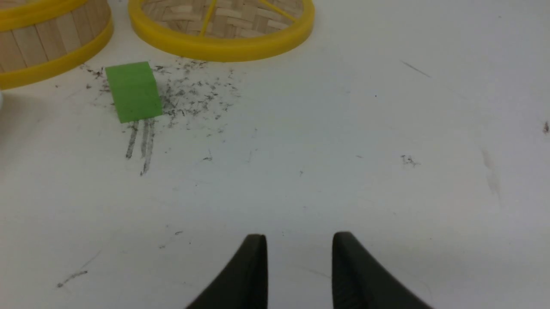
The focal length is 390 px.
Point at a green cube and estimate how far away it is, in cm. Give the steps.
Position in the image: (132, 83)
Edge pixels: (127, 64), (141, 119)
Size in pixels = sqrt((141 - 127)^2 + (119 - 64)^2) = 57 px
True size: about 4.6 cm
Depth = focal length * true size / size in pixels = 390 * 4.6 / 57 = 31.5 cm
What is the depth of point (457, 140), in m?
0.341
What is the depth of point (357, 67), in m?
0.419
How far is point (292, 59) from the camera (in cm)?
42.1
